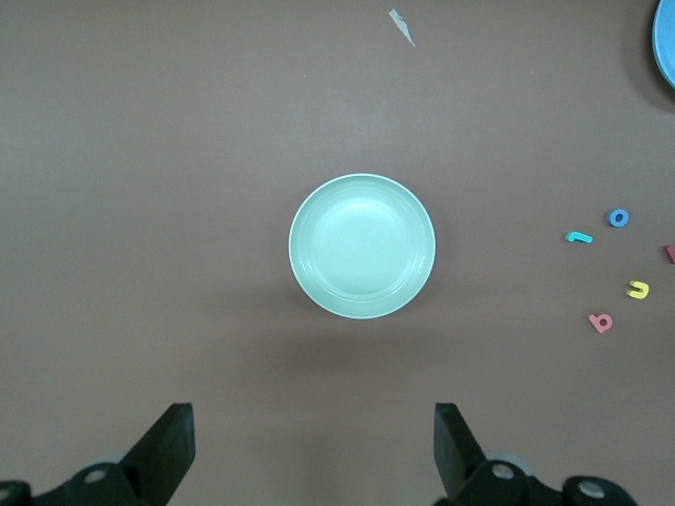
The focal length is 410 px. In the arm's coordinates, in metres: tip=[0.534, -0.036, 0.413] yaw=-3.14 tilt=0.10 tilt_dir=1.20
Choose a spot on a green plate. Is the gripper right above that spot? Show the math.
Green plate: at (362, 241)
Going straight down, the gripper lands at: (344, 249)
Error right in the picture: about 0.026 m
Error up in the picture: about 0.011 m
Picture right, in the arm's axes = (cos(yaw), sin(yaw)) = (cos(-3.14), sin(-3.14)) = (-1.000, -0.002)
Picture up, in the arm's axes = (-sin(yaw), cos(yaw)) = (0.002, -1.000)
Move = error right * picture right + error up * picture up = 0.026 * (-1.000, -0.002) + 0.011 * (0.002, -1.000) = (-0.026, -0.011) m
Goal = tip + move = (0.534, -0.036) + (-0.026, -0.011) = (0.508, -0.047) m
Distance to move = sqrt((-0.026)^2 + (-0.011)^2) = 0.028 m
Lined up (within 0.02 m)? 0.028 >= 0.02, so no
